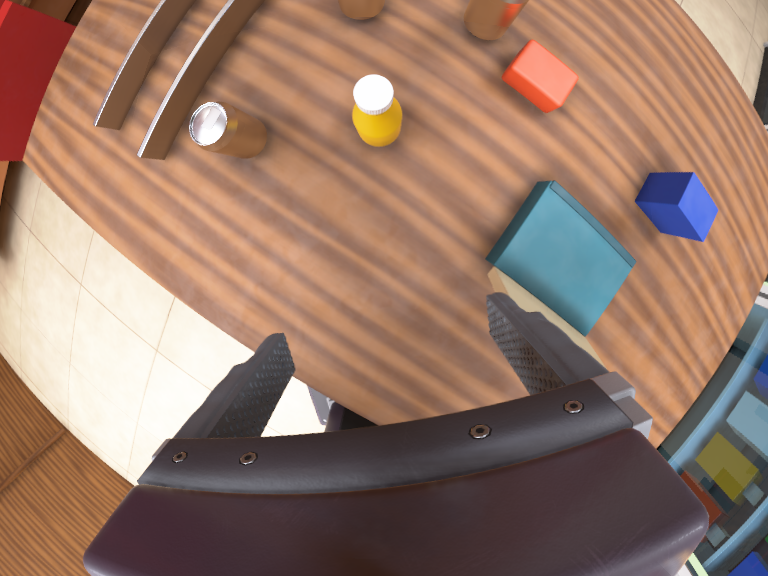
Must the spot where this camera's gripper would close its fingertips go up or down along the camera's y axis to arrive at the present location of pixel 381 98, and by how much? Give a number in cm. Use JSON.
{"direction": "up", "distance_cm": 18.5}

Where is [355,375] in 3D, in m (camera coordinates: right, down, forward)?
(-0.042, 0.128, 0.493)

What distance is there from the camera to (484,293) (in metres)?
0.46

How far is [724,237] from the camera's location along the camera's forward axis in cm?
41.9

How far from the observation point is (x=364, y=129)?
331 millimetres

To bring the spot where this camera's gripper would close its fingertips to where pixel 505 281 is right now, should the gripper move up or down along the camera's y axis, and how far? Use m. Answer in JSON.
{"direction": "up", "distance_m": 0.032}

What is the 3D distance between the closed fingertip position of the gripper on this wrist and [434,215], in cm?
28.2

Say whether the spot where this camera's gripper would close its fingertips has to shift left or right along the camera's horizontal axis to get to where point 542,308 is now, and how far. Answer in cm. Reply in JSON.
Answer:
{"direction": "right", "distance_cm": 18.6}

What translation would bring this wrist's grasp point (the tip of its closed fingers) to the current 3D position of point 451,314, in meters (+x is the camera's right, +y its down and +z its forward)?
(0.091, 0.011, 0.282)

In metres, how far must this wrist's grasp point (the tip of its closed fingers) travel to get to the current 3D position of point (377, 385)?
0.33

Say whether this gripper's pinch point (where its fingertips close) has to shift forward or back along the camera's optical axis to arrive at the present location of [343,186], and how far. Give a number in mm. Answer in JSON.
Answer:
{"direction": "forward", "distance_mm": 241}

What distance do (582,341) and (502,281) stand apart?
0.482 ft

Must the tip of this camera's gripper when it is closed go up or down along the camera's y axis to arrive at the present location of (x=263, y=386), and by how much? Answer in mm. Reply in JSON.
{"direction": "down", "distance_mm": 19}

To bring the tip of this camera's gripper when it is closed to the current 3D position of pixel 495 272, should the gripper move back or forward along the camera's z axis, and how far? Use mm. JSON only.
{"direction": "forward", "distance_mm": 201}

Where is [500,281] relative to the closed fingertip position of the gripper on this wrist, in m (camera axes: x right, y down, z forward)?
(0.124, -0.032, 0.175)

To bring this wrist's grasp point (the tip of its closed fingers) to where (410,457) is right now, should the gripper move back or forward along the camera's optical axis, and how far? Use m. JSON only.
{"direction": "back", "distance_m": 0.124}

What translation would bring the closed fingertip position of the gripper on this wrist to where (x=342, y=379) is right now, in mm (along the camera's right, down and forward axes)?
(-63, 110, 311)

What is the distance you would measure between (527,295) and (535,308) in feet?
0.11

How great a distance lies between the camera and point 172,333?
1.38 m

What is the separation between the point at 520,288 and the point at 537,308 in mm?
39
